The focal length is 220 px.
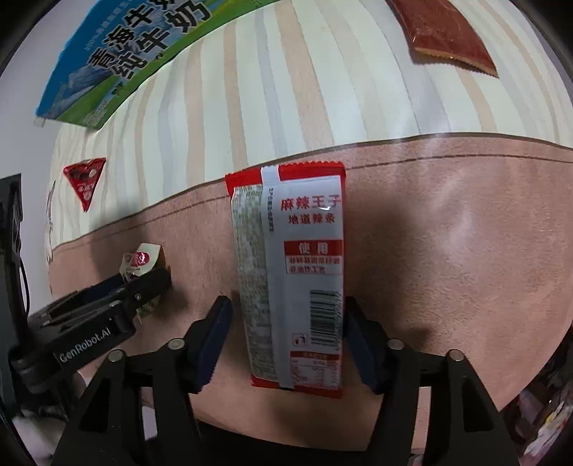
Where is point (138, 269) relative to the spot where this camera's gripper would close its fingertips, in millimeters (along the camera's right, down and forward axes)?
(-109, -17, 7)

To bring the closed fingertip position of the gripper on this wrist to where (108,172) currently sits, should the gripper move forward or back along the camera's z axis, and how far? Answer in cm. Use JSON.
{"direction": "forward", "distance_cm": 3.5}

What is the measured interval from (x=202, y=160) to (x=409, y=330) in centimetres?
15.0

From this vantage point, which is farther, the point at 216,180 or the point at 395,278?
the point at 216,180

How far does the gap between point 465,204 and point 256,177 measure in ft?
0.31

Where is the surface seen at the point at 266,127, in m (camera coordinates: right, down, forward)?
(-0.010, -0.060, 0.104)

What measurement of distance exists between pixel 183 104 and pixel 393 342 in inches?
7.33

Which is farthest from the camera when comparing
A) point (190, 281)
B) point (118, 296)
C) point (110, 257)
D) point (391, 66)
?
point (110, 257)

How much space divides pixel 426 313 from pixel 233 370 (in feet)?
0.43

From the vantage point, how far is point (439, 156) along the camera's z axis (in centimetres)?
7.4

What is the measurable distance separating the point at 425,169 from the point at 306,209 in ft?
0.18

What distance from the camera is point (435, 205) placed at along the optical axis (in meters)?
0.08

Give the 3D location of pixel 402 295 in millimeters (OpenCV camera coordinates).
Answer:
(55, 25, 91)

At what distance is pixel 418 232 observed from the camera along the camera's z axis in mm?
83

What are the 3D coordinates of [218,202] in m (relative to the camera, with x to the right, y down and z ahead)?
(-0.038, -0.022, 0.120)

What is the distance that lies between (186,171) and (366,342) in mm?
137

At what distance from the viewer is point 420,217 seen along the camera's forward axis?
81 mm

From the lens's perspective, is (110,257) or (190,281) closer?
(190,281)

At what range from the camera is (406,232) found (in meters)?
0.09

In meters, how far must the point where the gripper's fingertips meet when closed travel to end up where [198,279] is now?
0.06

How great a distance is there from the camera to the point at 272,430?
0.14 metres

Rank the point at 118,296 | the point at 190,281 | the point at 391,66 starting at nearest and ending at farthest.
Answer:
the point at 391,66 → the point at 118,296 → the point at 190,281

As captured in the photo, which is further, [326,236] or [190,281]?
[190,281]

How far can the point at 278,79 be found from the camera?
98mm

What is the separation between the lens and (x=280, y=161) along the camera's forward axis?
0.10 m

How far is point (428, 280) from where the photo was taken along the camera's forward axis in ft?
0.28

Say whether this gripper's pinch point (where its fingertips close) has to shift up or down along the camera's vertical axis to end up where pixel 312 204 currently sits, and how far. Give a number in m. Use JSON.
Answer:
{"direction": "up", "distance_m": 0.052}
